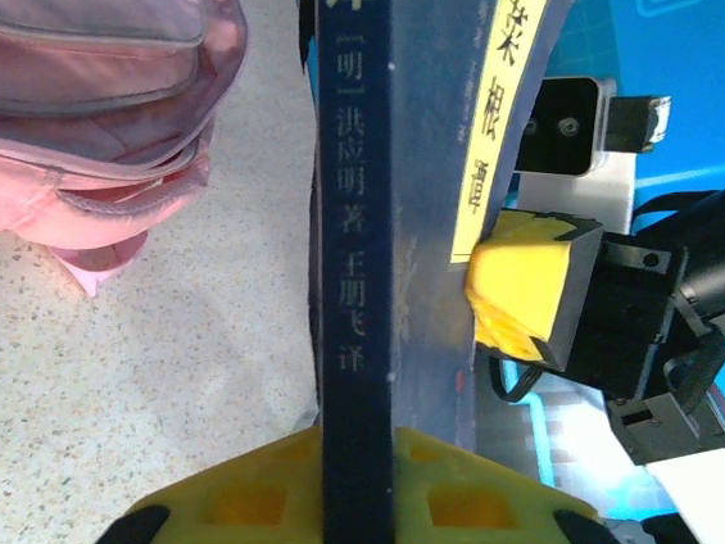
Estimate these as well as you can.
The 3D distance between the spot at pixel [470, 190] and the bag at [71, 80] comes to 0.224 metres.
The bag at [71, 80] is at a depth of 0.252 metres.
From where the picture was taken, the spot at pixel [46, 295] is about 0.287 metres away.
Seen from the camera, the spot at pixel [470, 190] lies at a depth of 0.146 metres.
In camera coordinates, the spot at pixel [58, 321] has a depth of 0.291 metres.
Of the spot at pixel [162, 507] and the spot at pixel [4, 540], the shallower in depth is the spot at pixel [162, 507].
